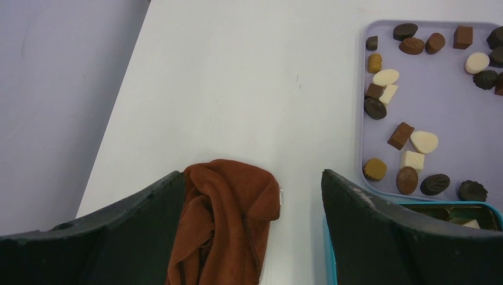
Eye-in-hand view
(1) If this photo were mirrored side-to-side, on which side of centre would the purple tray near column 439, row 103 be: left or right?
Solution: Left
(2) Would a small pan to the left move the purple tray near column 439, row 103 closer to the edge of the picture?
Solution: Yes
